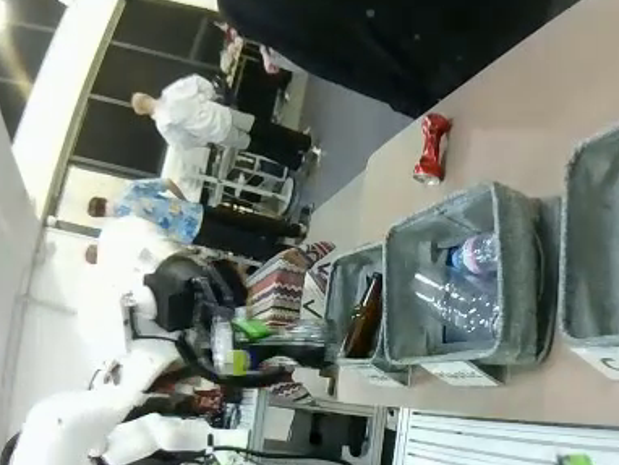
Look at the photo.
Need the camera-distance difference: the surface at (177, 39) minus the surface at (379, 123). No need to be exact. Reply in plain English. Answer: Depth-wise, the surface at (177, 39) exceeds the surface at (379, 123) by 9 ft.
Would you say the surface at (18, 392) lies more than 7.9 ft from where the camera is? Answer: yep
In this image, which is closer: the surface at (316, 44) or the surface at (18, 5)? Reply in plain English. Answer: Of the surface at (316, 44) and the surface at (18, 5), nearest the camera position is the surface at (316, 44).
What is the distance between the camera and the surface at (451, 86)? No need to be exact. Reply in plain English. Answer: The picture puts the surface at (451, 86) at a depth of 4 ft.
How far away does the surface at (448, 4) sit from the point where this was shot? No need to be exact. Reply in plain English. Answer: The z-distance from the camera to the surface at (448, 4) is 3 ft.
